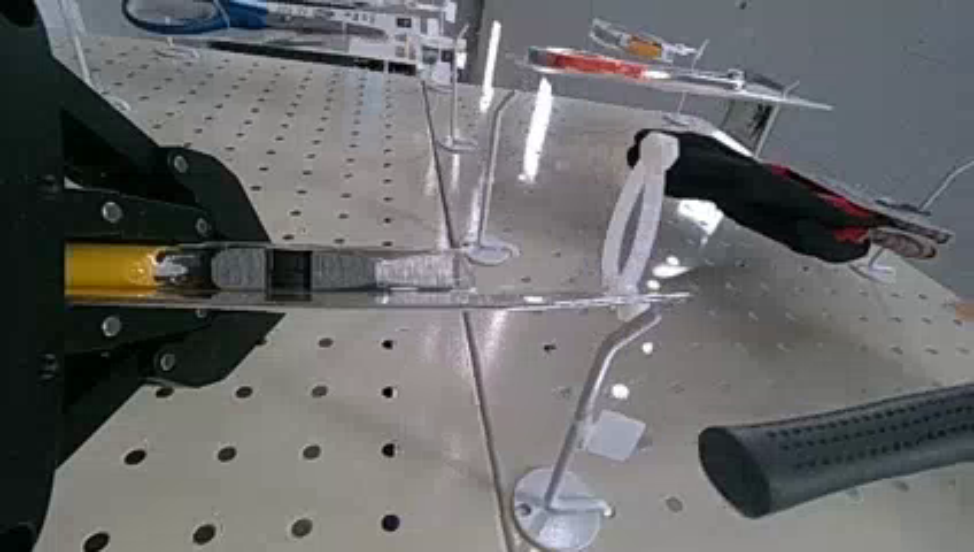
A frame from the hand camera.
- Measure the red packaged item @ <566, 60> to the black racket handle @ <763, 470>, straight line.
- I get 0.365 meters.
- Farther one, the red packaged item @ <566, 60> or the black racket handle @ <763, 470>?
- The red packaged item lies farther out.
